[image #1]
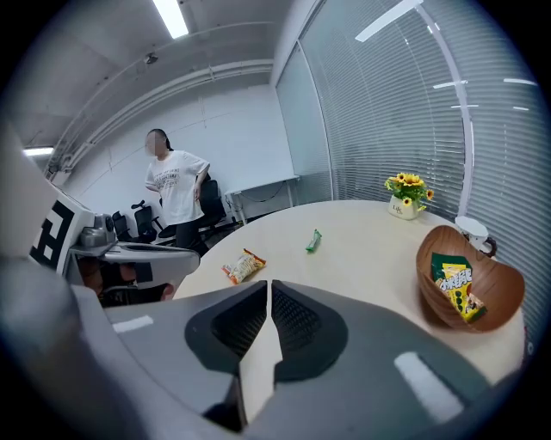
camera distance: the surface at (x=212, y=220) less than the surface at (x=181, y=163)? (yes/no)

no

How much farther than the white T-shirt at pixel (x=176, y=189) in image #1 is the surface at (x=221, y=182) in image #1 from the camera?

Around 1.10 metres deeper.

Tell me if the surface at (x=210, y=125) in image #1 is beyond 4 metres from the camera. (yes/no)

no

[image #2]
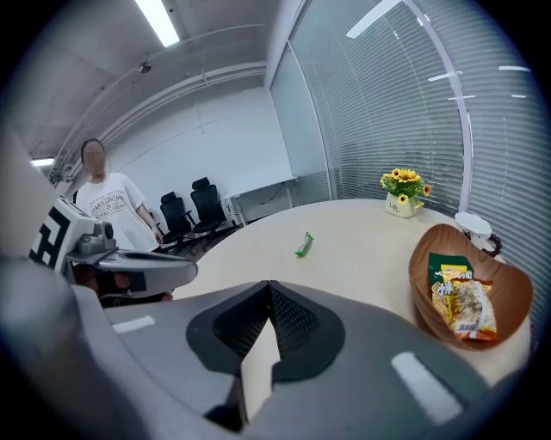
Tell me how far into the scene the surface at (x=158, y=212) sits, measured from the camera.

Looks like 2.22 metres.

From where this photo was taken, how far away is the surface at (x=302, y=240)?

Estimated at 0.42 metres.

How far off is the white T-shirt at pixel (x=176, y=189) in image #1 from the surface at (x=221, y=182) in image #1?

I'd say 1.15 metres.

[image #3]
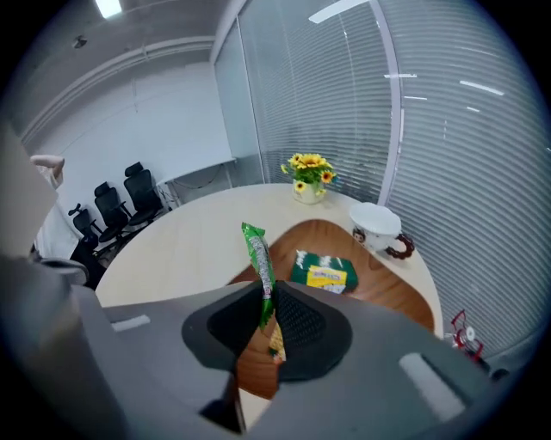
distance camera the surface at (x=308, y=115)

Maybe 0.59 metres.

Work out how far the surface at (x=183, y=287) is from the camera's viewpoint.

0.23 metres or so.

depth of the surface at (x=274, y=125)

About 0.85 metres from the camera.

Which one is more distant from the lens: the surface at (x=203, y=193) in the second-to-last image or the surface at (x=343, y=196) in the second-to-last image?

The surface at (x=203, y=193) in the second-to-last image, by depth.

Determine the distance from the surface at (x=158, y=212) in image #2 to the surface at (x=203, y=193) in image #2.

About 1.24 metres.

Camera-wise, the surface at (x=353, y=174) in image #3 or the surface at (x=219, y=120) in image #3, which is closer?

The surface at (x=353, y=174) in image #3 is closer.

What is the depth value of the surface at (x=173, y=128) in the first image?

The depth is 1.75 metres.

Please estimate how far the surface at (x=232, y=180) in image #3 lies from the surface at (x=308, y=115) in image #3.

Looks like 1.83 metres.

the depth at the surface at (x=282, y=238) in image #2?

It's 0.48 metres away.

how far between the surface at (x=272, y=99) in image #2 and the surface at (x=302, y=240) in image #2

It's about 2.44 metres.

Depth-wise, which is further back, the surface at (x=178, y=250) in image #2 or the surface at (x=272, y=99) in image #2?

I think the surface at (x=178, y=250) in image #2.

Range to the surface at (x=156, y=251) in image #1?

The surface at (x=156, y=251) in image #1 sits about 0.11 metres away.

